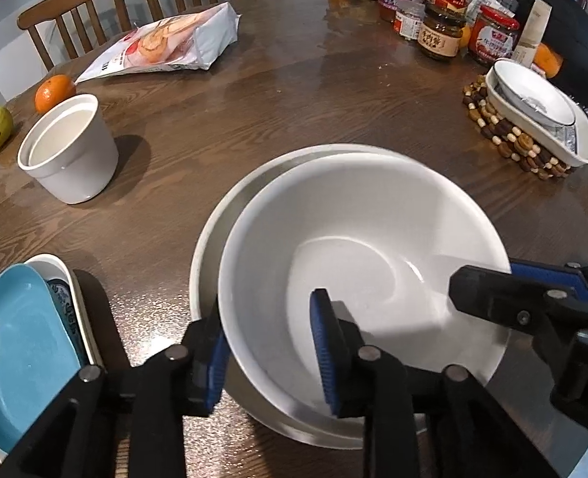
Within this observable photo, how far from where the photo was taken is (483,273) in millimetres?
93

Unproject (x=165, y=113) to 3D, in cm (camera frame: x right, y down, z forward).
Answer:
(-12.7, -12.4, 25.4)

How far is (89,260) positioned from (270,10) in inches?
18.40

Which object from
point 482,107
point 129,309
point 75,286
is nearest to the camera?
point 75,286

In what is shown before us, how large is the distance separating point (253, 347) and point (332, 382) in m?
0.03

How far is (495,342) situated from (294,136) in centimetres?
20.6

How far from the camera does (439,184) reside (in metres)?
0.12

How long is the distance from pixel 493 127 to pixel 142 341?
0.35 m

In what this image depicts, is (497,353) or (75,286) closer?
(497,353)

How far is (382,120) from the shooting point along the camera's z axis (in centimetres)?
24.5

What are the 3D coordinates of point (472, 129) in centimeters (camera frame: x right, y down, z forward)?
(18.5, -10.9, 24.7)

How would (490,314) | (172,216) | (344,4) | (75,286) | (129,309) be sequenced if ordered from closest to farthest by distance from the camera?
(490,314), (75,286), (129,309), (172,216), (344,4)

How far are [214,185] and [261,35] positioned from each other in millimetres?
270

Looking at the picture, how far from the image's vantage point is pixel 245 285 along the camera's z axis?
0.356 ft

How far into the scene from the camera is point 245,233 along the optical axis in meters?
0.11

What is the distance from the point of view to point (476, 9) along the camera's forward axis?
315 mm

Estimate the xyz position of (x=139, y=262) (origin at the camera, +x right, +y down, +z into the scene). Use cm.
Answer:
(-10.6, 1.7, 18.2)

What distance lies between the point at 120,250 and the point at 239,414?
0.14m

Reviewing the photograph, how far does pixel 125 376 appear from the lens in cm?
6.8

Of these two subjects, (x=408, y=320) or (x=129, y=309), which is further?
(x=129, y=309)

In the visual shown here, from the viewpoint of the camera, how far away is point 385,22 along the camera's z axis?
0.37 meters

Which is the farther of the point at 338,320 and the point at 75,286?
the point at 75,286

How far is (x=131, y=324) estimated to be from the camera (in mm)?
161
